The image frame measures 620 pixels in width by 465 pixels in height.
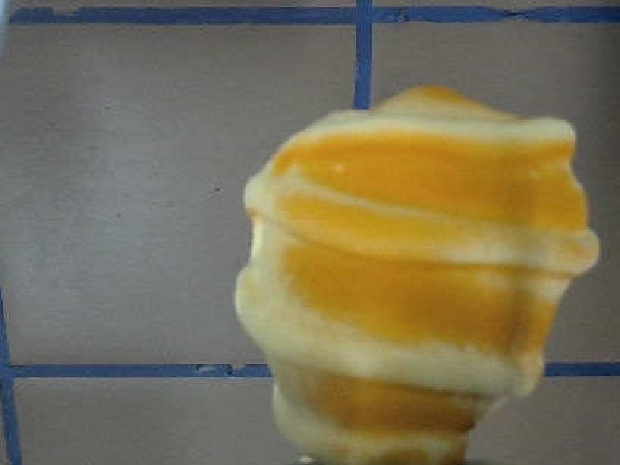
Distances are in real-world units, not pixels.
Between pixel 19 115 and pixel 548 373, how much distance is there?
0.391 meters

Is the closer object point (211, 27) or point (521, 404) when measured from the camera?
point (211, 27)

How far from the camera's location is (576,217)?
0.110m

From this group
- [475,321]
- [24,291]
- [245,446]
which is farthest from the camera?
[245,446]

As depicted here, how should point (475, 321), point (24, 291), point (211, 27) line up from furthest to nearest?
point (24, 291) > point (211, 27) > point (475, 321)

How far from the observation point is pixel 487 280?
10.7cm

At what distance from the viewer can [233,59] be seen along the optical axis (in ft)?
1.372

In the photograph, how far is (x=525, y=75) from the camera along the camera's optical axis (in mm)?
417

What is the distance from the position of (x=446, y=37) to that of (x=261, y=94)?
120 mm

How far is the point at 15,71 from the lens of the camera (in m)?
0.422

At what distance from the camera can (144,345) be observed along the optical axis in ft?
1.565

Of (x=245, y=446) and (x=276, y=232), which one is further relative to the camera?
(x=245, y=446)

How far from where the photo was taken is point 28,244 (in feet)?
1.494

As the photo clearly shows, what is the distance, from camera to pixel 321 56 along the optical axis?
16.40 inches

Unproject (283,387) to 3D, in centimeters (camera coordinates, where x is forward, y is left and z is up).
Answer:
(11.4, 0.4, -2.5)

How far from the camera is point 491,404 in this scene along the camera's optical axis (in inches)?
4.36

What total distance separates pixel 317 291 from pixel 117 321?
1.279 feet

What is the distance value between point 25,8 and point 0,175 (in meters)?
0.107

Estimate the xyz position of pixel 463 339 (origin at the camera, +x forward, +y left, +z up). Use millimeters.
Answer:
(107, -24, -17)

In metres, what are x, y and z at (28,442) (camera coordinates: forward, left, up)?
(0.502, 0.200, -0.149)

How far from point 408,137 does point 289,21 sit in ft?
1.062

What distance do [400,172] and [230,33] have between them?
33.1cm
